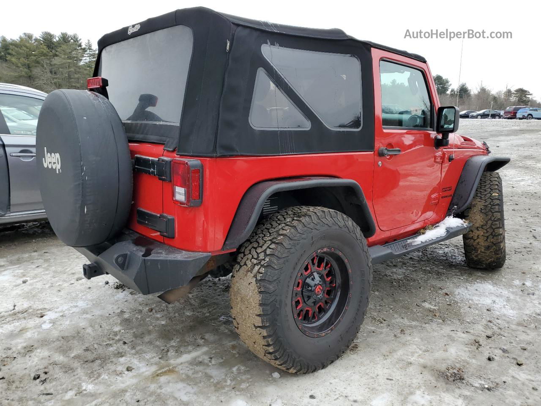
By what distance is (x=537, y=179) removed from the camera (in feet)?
30.5

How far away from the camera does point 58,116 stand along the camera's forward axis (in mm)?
2232

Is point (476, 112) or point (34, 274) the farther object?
point (476, 112)

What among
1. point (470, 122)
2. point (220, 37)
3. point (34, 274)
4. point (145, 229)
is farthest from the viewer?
point (470, 122)

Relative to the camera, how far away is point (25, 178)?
4.37 metres

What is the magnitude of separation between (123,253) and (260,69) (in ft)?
4.27

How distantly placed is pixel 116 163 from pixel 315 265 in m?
1.31

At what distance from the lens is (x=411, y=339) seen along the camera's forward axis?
284cm

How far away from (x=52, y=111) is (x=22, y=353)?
5.21 ft

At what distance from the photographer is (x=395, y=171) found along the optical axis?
313 centimetres

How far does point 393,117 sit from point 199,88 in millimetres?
1706

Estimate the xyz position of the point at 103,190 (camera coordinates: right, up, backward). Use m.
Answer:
(-0.91, 0.07, -2.18)

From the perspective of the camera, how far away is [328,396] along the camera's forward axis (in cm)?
224

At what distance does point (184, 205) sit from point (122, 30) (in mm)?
1544

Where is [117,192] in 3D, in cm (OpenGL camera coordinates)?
(-86, 6, -225)

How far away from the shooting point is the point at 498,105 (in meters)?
56.6

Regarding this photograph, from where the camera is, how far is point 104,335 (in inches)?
112

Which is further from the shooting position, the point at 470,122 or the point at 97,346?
the point at 470,122

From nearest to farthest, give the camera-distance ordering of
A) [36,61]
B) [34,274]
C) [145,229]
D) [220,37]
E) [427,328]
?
[220,37] → [145,229] → [427,328] → [34,274] → [36,61]

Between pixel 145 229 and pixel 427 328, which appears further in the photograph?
pixel 427 328

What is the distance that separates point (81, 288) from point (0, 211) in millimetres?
1505

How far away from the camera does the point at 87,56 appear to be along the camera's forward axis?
3925 cm

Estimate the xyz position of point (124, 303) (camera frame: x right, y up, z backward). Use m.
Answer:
(-1.22, -0.84, -3.32)
